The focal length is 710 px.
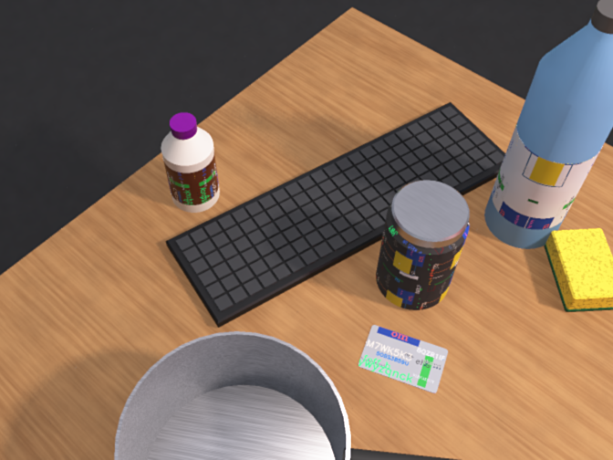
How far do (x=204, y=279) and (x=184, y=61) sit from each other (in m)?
1.694

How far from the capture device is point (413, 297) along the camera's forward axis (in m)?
0.776

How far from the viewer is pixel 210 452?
2.311 feet

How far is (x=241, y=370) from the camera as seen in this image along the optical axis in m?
0.718

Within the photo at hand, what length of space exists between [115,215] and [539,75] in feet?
1.686

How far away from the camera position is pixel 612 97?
66.4cm

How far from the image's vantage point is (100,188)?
2.040 m

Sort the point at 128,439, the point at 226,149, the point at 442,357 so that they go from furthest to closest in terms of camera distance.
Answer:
the point at 226,149
the point at 442,357
the point at 128,439

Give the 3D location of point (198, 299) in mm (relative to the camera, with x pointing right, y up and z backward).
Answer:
(-124, -80, -809)

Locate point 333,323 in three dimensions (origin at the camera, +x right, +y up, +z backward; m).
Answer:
(0.030, -0.104, -0.794)

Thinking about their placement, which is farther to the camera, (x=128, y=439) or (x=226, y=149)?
(x=226, y=149)

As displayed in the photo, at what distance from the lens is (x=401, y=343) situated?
0.781 metres

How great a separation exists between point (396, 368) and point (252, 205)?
0.261 meters

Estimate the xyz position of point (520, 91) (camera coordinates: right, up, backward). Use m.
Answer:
(0.680, 0.440, -2.290)

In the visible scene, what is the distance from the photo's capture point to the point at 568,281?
2.607 ft

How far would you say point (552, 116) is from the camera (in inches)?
27.22

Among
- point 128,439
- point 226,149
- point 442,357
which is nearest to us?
point 128,439

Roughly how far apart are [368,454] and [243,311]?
9.90 inches

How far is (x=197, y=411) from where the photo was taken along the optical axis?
2.390ft

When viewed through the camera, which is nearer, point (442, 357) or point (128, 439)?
point (128, 439)

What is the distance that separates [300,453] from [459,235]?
0.266 meters

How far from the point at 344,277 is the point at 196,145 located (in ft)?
0.750

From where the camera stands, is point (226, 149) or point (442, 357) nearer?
point (442, 357)
